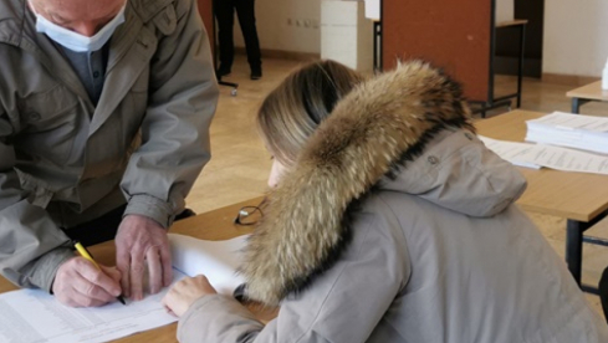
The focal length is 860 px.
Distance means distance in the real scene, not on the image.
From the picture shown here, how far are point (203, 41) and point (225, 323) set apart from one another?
81 centimetres

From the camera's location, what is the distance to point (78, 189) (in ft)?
5.86

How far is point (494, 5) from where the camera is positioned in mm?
6039

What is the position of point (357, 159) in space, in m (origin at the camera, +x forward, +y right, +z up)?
(1.07, 0.07, 0.01)

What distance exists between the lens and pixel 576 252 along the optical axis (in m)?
2.18

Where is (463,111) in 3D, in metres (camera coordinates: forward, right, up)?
(1.19, 0.22, 0.08)

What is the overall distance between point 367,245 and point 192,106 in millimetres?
813

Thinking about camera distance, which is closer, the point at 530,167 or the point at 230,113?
the point at 530,167

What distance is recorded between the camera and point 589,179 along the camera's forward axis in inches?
89.5

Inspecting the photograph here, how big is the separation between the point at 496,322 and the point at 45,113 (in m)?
0.95

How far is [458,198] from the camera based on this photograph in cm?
111

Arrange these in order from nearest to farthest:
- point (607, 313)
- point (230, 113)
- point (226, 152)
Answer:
point (607, 313) < point (226, 152) < point (230, 113)

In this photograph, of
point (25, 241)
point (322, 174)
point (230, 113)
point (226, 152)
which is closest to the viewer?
point (322, 174)

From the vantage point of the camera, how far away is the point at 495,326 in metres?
1.12

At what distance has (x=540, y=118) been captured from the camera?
2.93m

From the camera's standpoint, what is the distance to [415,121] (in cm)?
110

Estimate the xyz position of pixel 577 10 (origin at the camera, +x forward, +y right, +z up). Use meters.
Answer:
(7.92, 2.58, 1.52)

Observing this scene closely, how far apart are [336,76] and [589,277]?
8.38 ft

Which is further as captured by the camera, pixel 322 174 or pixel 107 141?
pixel 107 141

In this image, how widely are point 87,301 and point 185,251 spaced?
8.4 inches

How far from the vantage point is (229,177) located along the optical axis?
16.9ft

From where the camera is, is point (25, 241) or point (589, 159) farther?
point (589, 159)

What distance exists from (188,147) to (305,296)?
73 cm
